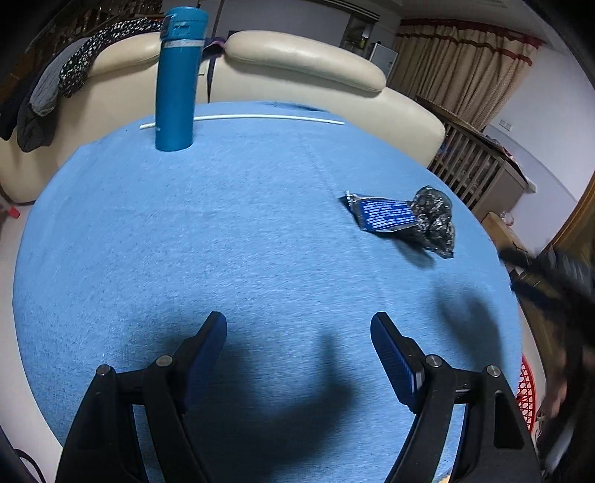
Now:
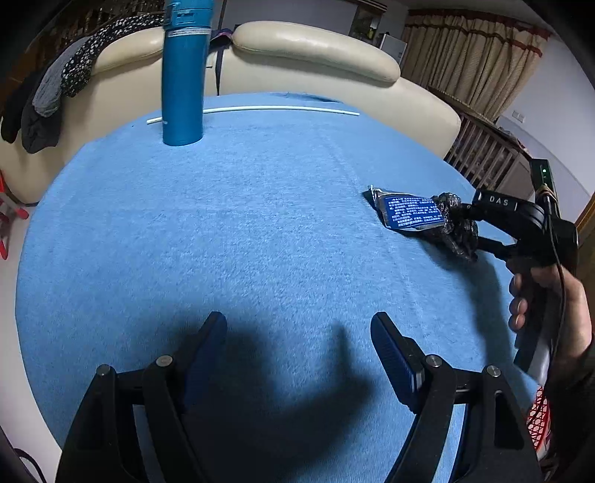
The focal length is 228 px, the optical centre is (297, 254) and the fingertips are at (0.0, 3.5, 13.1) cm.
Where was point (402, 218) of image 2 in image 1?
[376, 220]
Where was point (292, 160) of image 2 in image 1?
[274, 167]
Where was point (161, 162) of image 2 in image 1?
[152, 167]
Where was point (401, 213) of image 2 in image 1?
[375, 216]
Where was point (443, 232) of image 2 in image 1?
[417, 232]
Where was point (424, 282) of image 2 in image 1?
[395, 279]
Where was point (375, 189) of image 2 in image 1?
[351, 194]
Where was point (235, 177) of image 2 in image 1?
[221, 182]
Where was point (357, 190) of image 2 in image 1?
[334, 195]
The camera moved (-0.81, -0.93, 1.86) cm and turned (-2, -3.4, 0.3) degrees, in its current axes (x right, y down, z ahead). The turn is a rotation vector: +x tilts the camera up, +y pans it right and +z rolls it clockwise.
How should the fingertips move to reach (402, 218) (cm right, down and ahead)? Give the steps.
Match in image 1: (376, 220)
Lens distortion: too large to triangulate
Depth by eye ≈ 22.5 cm
Right of the camera ≈ 11.3 cm
Down from the camera ≈ -3.8 cm
From the fingertips = (right, down, depth) − fingertips = (11.3, -3.8, 22.5) − (0.0, 3.5, 13.1) = (11.3, -7.3, 9.4) cm
Would closing now pinch that exact spot? no
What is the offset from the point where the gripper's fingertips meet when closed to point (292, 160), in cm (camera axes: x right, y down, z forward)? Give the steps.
Match in image 1: (274, 167)
Lens distortion: small
Without the rotation = (274, 167) rotated by (2, 3.4, -0.3) degrees = (287, 158)
Parallax in x = 287 − 292 = -5 px, too small to triangulate
Depth by eye ≈ 28.6 cm
Right of the camera ≈ -0.7 cm
Down from the camera ≈ -12.5 cm
From the fingertips = (right, down, depth) − fingertips = (-0.7, -12.5, 28.6) − (0.0, 3.5, 13.1) = (-0.7, -16.0, 15.5) cm
Would closing now pinch that exact spot? no
